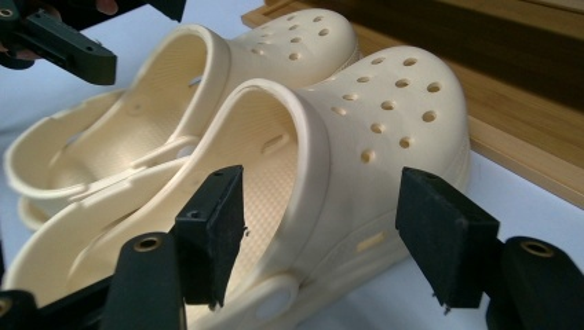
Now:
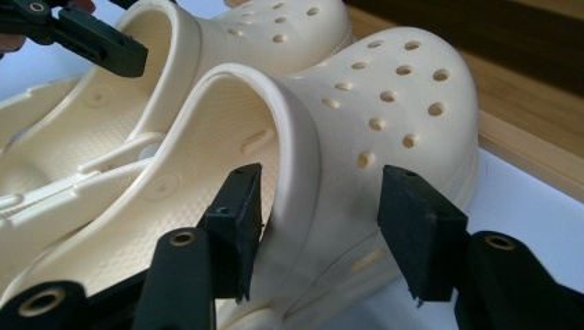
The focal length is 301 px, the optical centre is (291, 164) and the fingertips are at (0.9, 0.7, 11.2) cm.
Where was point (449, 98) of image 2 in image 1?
[441, 107]
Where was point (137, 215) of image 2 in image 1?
[175, 204]
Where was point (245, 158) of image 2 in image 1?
[265, 159]
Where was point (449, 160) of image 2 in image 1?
[440, 159]
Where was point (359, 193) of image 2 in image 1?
[362, 183]
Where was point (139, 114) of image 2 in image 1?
[175, 121]
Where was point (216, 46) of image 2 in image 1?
[243, 63]
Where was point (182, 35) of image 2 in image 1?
[215, 55]
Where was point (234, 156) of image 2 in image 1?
[256, 156]
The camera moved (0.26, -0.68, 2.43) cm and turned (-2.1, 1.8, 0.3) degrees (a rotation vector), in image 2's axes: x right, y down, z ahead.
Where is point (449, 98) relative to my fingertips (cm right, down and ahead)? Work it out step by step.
Same point in image 1: (441, 107)
Lens distortion: small
Without the rotation = (441, 107) rotated by (2.1, -1.8, -0.3) degrees = (430, 96)
Parallax in x = 430 - 449 = -19 px
Pixels from centre = 430 - 291 = 139 px
Depth = (focal length * move right - pixels from centre * move ahead) / parallax = (301 * 0.26 - 139 * 2.43) / (-19) = (78.26 - 337.77) / (-19) = -259.51 / (-19) = 13.7 cm
Right of the camera = (x - centre x) * depth / focal length = (449 - 291) * 13.7 / 301 = 7.2 cm
Down from the camera = (y - centre y) * depth / focal length = (98 - 164) * 13.7 / 301 = -3.0 cm
Offset = (right, down, depth) - fingertips = (7.2, -3.0, 13.7) - (0.9, 0.7, 11.2) = (6.3, -3.7, 2.5) cm
Would the fingertips close on that exact spot? no
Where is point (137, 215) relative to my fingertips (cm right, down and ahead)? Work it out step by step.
Same point in image 1: (175, 204)
Lens distortion: small
Without the rotation = (175, 204) rotated by (2.1, -1.8, -0.3) degrees = (165, 194)
Parallax in x = 165 - 137 = 28 px
Pixels from centre = 165 - 291 = -126 px
Depth = (focal length * move right - pixels from centre * move ahead) / parallax = (301 * 0.26 - (-126) * 2.43) / 28 = (78.26 - (-306.18)) / 28 = 384.44 / 28 = 13.7 cm
Right of the camera = (x - centre x) * depth / focal length = (137 - 291) * 13.7 / 301 = -7.0 cm
Down from the camera = (y - centre y) * depth / focal length = (215 - 164) * 13.7 / 301 = 2.3 cm
Offset = (right, down, depth) - fingertips = (-7.0, 2.3, 13.7) - (0.9, 0.7, 11.2) = (-7.9, 1.6, 2.5) cm
Would the fingertips close on that exact spot? no
